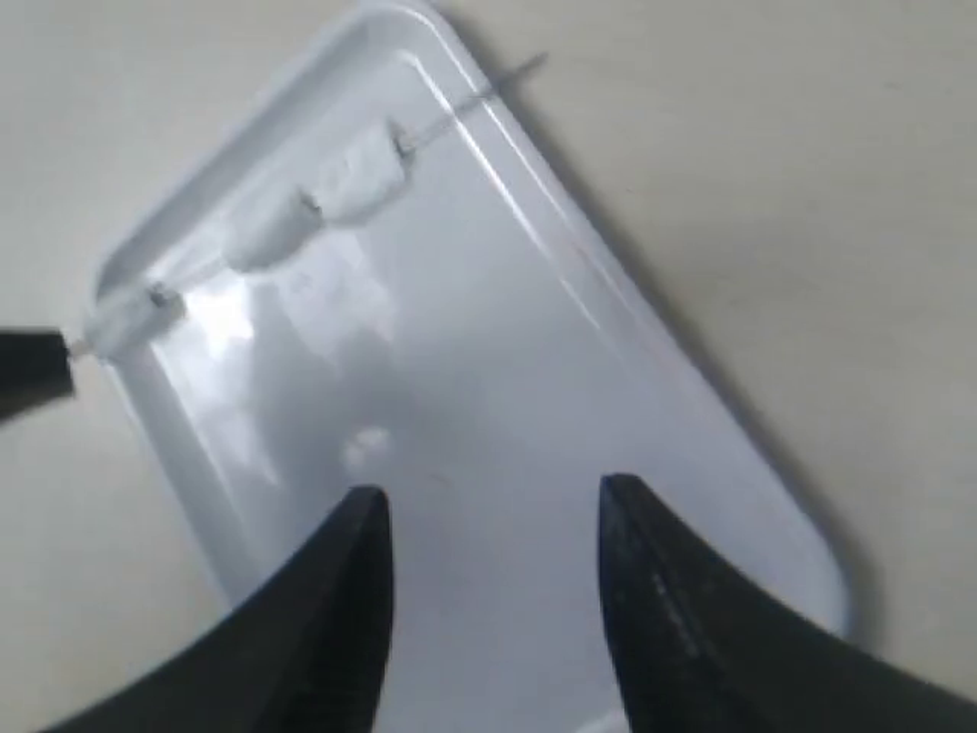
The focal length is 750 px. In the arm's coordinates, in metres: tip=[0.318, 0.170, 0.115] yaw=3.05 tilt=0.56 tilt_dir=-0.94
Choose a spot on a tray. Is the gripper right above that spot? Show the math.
Tray: pixel (455, 351)
Spot straight below the gripper: (640, 462)
Error right in the picture: about -0.068 m
Error up in the picture: about 0.036 m
Picture right, in the arm's axes = (cos(yaw), sin(yaw)) = (cos(3.05), sin(3.05)) = (-0.996, 0.091)
Picture up, in the arm's axes = (-sin(yaw), cos(yaw)) = (-0.091, -0.996)
Move = error right * picture right + error up * picture up = -0.068 * (-0.996, 0.091) + 0.036 * (-0.091, -0.996) = (0.064, -0.042) m
Goal = tip + move = (0.318, 0.170) + (0.064, -0.042) = (0.382, 0.128) m
Distance to move = sqrt(0.064^2 + (-0.042)^2) = 0.077 m
Lined up (within 0.02 m)? 0.077 >= 0.02, so no
